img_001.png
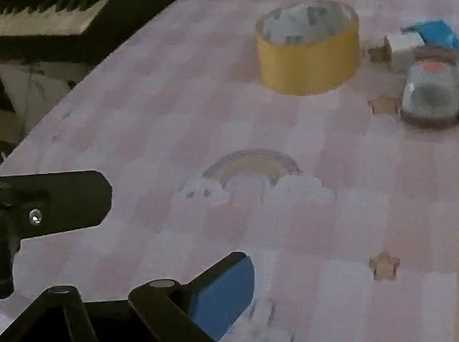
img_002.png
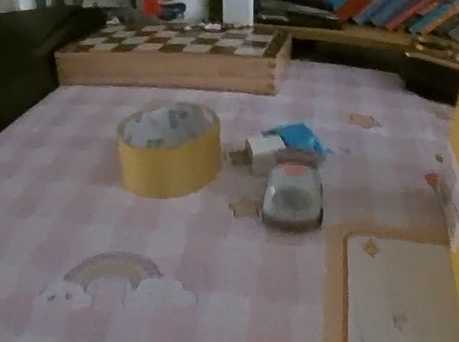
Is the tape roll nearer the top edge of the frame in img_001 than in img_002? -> Yes
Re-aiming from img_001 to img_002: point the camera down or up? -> Up
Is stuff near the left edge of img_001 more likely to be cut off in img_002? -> Yes
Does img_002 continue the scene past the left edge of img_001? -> No
